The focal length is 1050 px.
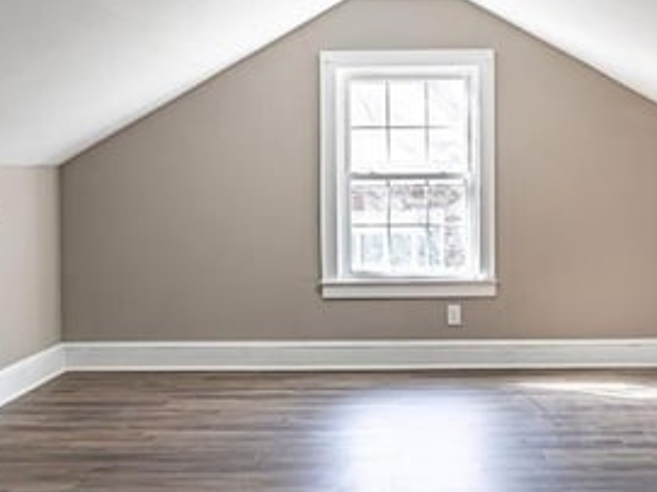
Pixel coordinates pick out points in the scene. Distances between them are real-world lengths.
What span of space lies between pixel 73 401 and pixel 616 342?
10.4 ft

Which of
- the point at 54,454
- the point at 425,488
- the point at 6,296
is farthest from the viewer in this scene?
the point at 6,296

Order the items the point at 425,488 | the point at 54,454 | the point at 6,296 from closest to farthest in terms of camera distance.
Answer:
the point at 425,488 → the point at 54,454 → the point at 6,296

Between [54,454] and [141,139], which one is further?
[141,139]

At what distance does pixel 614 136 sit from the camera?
6289 mm

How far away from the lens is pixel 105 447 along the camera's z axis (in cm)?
466

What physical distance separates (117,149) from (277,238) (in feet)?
3.65

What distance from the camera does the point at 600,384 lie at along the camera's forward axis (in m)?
5.77

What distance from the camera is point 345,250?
6489mm

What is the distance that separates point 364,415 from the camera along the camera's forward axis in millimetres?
5096

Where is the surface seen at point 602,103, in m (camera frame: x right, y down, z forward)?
(1.67, -0.87, 6.29)

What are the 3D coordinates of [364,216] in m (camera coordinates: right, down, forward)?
(0.23, -0.18, 6.53)

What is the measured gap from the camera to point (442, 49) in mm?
6336

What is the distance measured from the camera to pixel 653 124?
247 inches

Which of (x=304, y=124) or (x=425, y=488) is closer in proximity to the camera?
(x=425, y=488)

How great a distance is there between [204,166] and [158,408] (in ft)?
5.50

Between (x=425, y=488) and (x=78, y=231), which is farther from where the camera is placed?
(x=78, y=231)

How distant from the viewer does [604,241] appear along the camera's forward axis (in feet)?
20.7

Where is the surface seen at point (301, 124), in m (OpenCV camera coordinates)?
(-0.16, -0.74, 6.43)

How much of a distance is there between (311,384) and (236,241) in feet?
3.53

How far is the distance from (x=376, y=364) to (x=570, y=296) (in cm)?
125

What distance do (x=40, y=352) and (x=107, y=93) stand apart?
1.67 metres

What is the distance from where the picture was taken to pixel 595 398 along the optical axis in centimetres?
538
